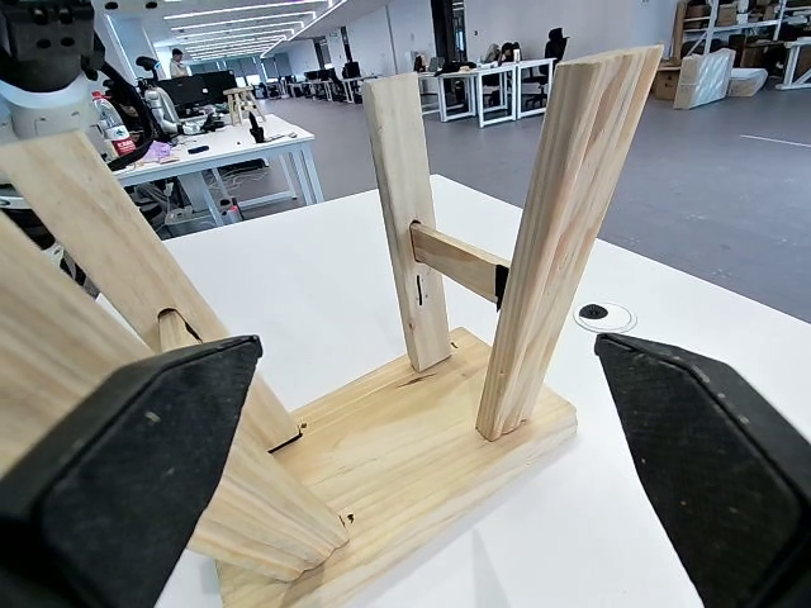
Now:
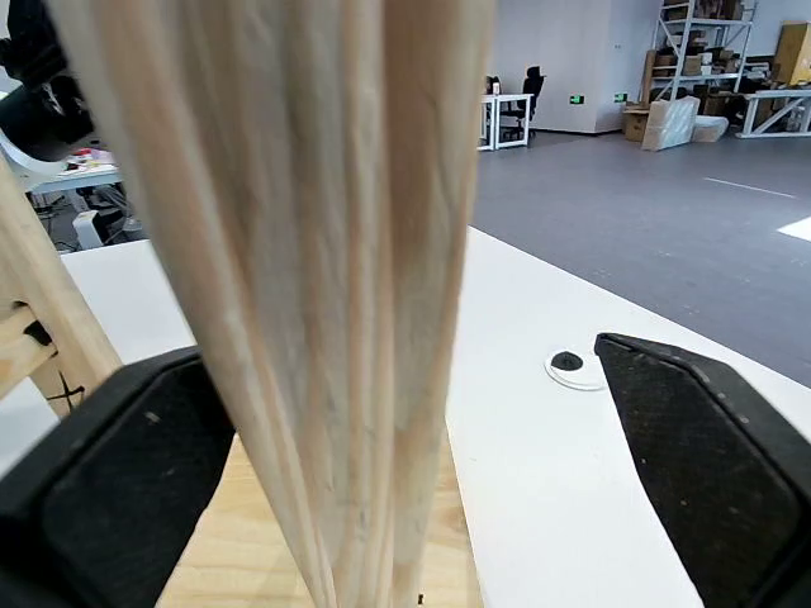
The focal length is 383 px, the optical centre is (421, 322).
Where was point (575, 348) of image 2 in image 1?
[601, 301]
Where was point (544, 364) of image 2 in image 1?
[573, 315]
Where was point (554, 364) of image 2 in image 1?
[582, 314]
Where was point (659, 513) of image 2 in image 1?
on the gripper
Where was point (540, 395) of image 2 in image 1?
[570, 340]
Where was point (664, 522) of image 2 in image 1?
on the gripper
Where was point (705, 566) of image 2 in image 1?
on the gripper
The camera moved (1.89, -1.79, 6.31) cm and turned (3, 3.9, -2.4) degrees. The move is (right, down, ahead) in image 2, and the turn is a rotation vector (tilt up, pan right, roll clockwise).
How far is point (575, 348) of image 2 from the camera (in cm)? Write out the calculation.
Same point in image 1: (601, 301)
Lens distortion: small
With the camera's turn undone = (601, 301) rotated by (-3, -3.9, 2.4) degrees = (570, 328)
Parallax in y = 328 - 348 = -20 px
Pixels from centre = 328 - 322 = 6 px
Depth = (focal length × move down - pixels from centre × move ahead) / parallax = (383 × (-1.79) - 6 × 6.31) / (-20) = (-685.57 - 37.86) / (-20) = -723.43 / (-20) = 36.2 cm
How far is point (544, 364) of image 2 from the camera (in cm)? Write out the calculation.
Same point in image 1: (573, 315)
Lens distortion: small
With the camera's turn undone = (573, 315) rotated by (-3, -3.9, 2.4) degrees = (543, 341)
Parallax in y = 341 - 364 = -23 px
Pixels from centre = 341 - 322 = 19 px
Depth = (focal length × move down - pixels from centre × move ahead) / parallax = (383 × (-1.79) - 19 × 6.31) / (-23) = (-685.57 - 119.89) / (-23) = -805.46 / (-23) = 35.0 cm
